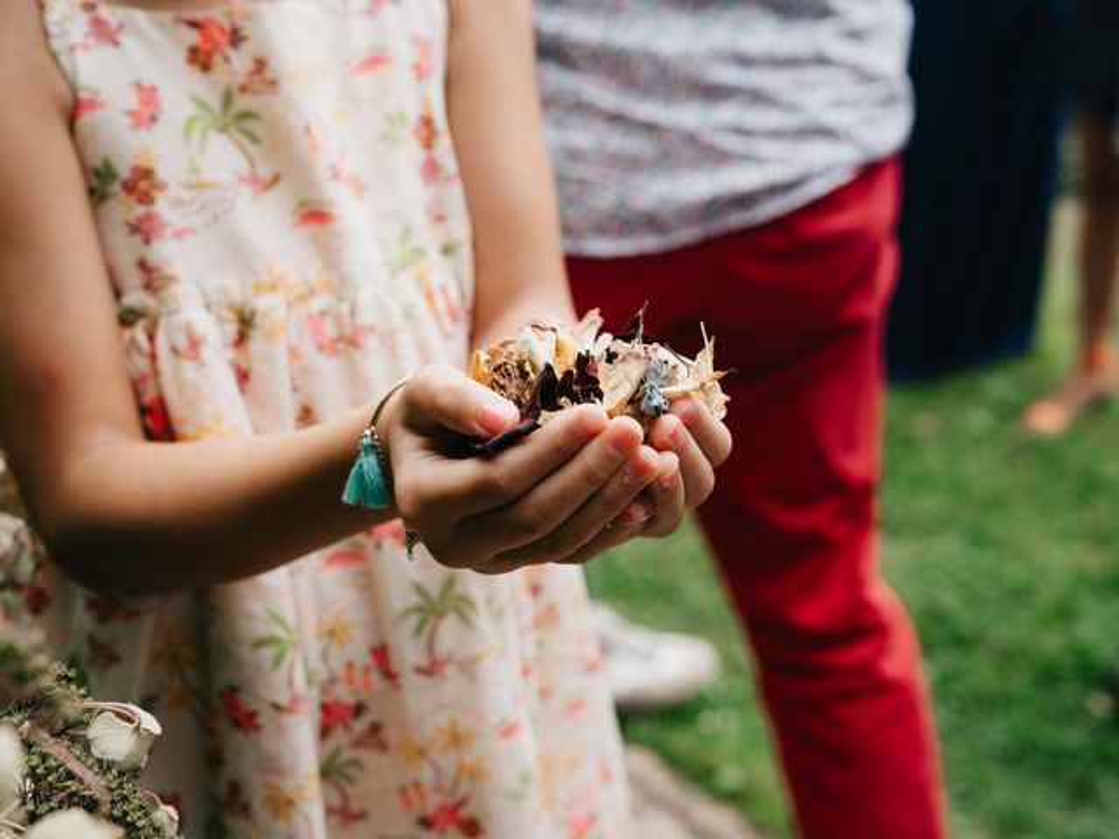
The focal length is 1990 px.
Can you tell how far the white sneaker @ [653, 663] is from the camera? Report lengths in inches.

76.6 inches

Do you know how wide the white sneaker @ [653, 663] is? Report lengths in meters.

0.082 meters

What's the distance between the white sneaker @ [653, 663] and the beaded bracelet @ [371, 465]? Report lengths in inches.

43.5 inches

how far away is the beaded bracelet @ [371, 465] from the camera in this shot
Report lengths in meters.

0.876 meters

